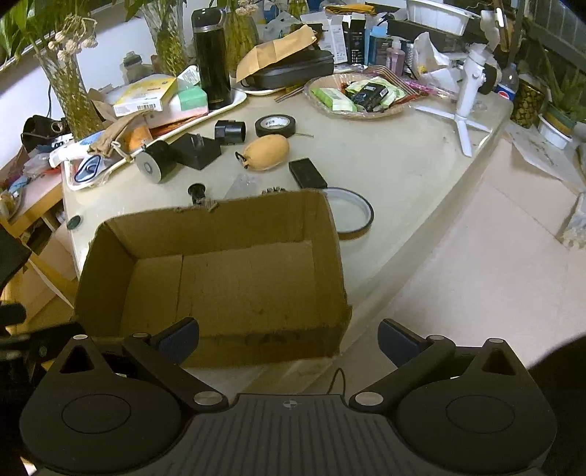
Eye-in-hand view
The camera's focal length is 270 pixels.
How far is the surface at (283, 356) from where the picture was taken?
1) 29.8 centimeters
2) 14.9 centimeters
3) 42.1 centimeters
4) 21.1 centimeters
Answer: 4)
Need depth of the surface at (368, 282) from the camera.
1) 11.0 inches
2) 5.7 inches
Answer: 1)
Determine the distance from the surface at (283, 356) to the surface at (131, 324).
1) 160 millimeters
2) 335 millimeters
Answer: 1)
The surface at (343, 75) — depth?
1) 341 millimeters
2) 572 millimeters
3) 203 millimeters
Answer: 2)
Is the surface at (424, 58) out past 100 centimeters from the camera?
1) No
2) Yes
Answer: 1)
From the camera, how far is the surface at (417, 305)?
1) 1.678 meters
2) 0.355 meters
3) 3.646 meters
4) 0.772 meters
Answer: 4)
